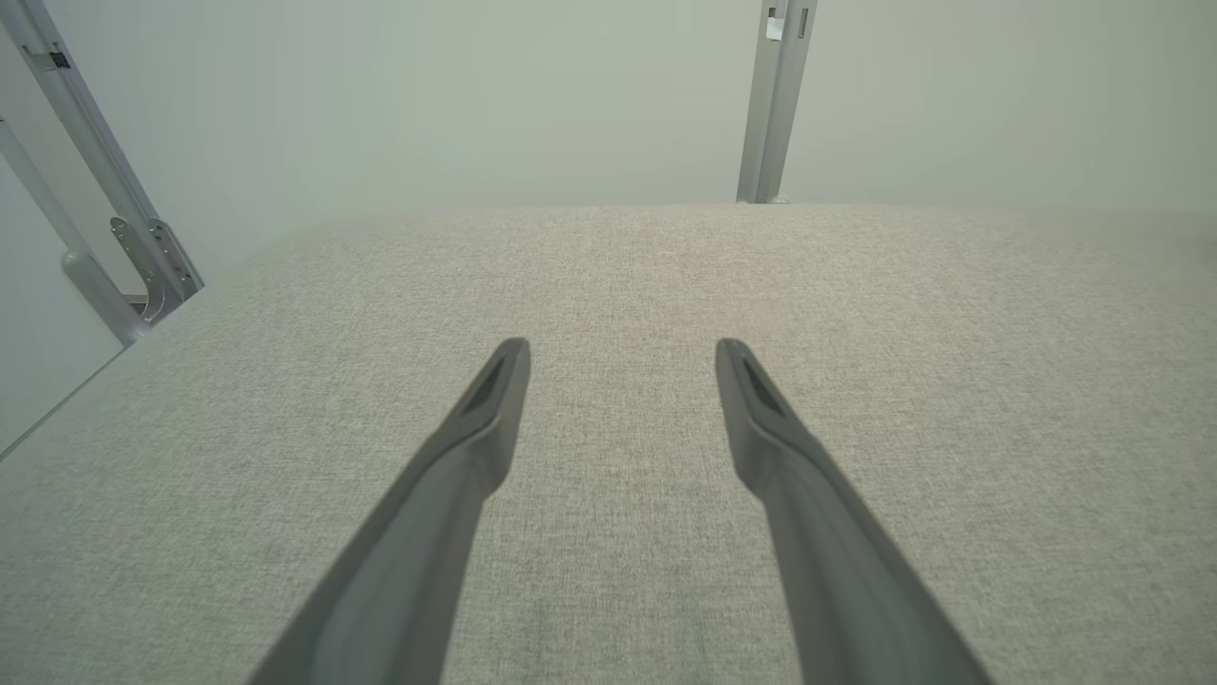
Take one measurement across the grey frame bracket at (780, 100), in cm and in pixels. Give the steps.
Real size ~ 6.9 cm
Edge pixels: (750, 97), (797, 103)
Size in pixels = sqrt((797 - 750)**2 + (103 - 97)**2) = 47 px
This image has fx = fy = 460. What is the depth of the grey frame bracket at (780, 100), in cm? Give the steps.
Depth = focal length * real size / size in pixels = 460 * 6.9 / 47 = 67.5 cm
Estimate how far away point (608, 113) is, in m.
0.661
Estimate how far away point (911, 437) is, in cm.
20.1
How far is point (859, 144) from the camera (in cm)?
69.4
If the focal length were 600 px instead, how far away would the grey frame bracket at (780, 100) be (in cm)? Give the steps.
Depth = focal length * real size / size in pixels = 600 * 6.9 / 47 = 88.1 cm
